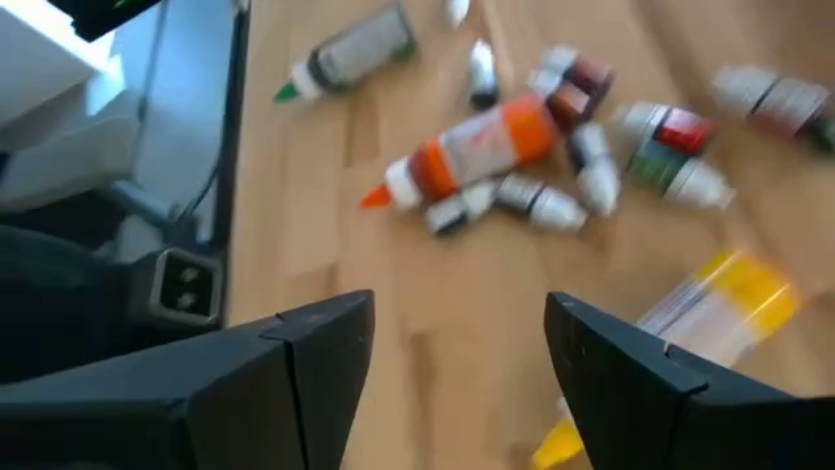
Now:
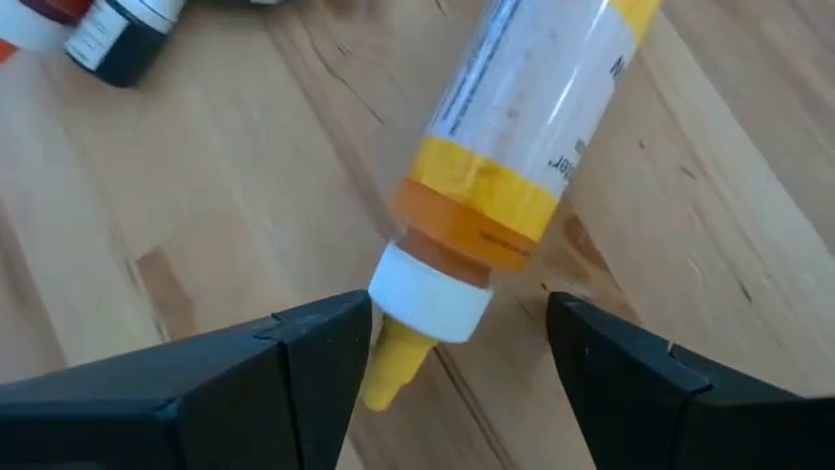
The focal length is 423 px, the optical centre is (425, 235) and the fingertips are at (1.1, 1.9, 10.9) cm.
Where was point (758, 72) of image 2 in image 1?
out of view
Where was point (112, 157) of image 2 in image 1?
[415, 271]
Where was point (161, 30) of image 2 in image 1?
[472, 220]
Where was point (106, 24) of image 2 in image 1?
[454, 212]
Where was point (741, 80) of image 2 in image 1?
out of view
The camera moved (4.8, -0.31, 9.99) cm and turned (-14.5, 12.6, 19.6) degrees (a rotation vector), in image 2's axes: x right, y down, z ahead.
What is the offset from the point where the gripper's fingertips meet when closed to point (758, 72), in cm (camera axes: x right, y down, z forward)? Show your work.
Same point in image 1: out of view, so can't triangulate
Depth by eye ≈ 10.2 cm
Right of the camera ≈ 8.2 cm
Down from the camera ≈ -4.0 cm
From the fingertips = (right, down, depth) - fingertips = (8.2, -4.0, 10.2) - (1.1, 1.9, 10.9) = (7.1, -5.9, -0.7) cm
Would the fingertips close on that exact spot? no
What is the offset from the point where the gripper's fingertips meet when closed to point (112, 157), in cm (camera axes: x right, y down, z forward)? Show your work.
Same point in image 1: (415, 271)
Lens distortion: small
Without the rotation = (415, 271) rotated by (14.5, -12.6, -19.6) degrees = (315, 182)
Disparity in x = 315 - 112 = 203 px
Pixels from centre = 315 - 425 = -110 px
Depth = (focal length × move right - pixels from centre × move ahead) / disparity = (423 × 4.8 - (-110) × 9.99) / 203 = (2030.4 - (-1098.9)) / 203 = 3129.3 / 203 = 15.4 cm
Right of the camera = (x - centre x) × depth / focal length = (112 - 425) × 15.4 / 423 = -11.4 cm
Down from the camera = (y - centre y) × depth / focal length = (157 - 235) × 15.4 / 423 = -2.8 cm
From the fingertips = (right, down, depth) - fingertips = (-11.4, -2.8, 15.4) - (1.1, 1.9, 10.9) = (-12.5, -4.7, 4.5) cm
Would the fingertips close on that exact spot? no
